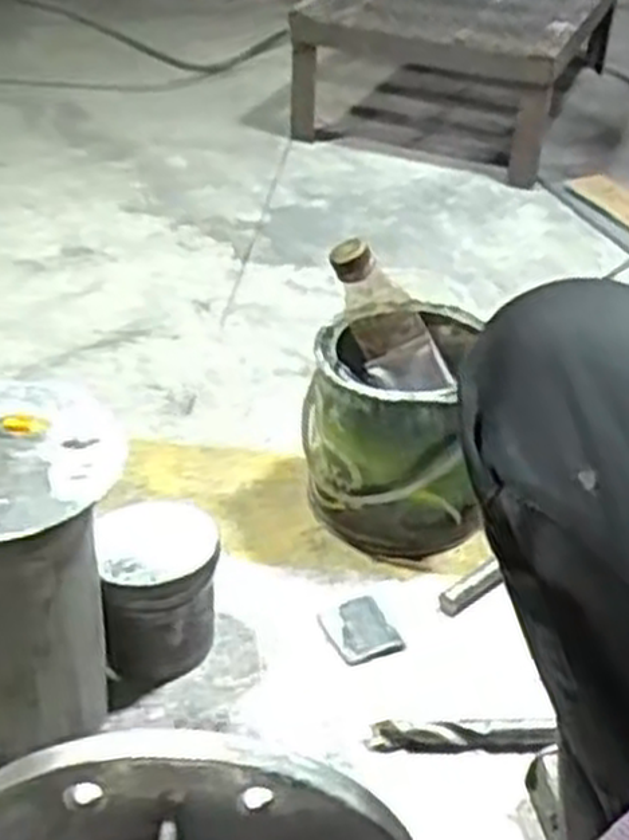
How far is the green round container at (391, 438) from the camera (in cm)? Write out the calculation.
Edge pixels: (413, 299), (412, 562)
True size ≈ 21.9 cm
Size in the image = sqrt((413 - 412)^2 + (562 - 299)^2) = 263 px
Focal length ≈ 1070 px
Depth = focal length * true size / size in the image = 1070 * 21.9 / 263 = 89.1 cm
